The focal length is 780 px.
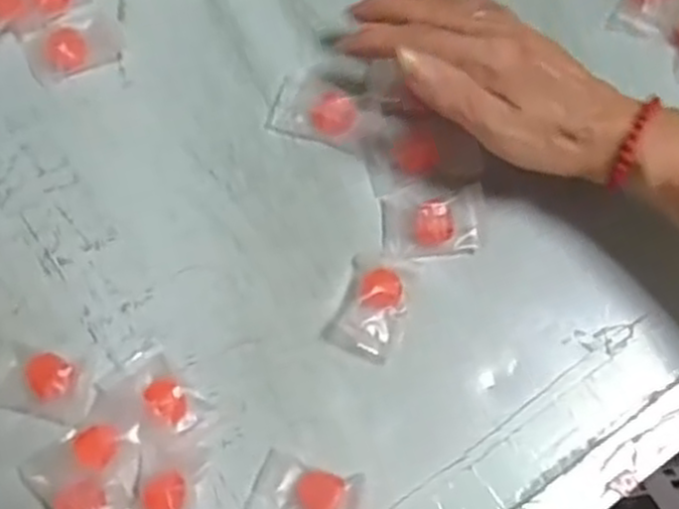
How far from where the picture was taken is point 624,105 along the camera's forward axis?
1.170ft

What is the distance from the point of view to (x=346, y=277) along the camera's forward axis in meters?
0.39

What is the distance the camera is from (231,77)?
1.398 feet

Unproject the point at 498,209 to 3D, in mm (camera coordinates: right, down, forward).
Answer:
(81, -23, 395)

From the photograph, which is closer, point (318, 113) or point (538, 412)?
point (538, 412)

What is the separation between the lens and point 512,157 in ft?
1.17

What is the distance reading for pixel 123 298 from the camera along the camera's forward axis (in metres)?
0.39

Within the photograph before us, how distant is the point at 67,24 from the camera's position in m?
0.43

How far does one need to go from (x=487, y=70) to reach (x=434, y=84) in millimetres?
30

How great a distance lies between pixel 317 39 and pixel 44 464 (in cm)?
25.9

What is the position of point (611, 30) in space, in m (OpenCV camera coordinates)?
(0.153, -0.127, 0.438)

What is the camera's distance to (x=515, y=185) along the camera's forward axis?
0.40 meters

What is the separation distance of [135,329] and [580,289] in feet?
0.73

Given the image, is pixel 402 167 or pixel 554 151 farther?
pixel 402 167

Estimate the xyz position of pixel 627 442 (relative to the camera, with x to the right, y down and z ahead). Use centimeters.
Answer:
(13.8, 9.0, 36.9)

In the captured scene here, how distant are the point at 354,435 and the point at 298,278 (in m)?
0.08

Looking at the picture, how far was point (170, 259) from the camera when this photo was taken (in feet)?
1.31

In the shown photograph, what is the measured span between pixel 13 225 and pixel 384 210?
0.19 meters

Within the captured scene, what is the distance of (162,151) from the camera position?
41.3 centimetres

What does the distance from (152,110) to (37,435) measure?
0.578 ft
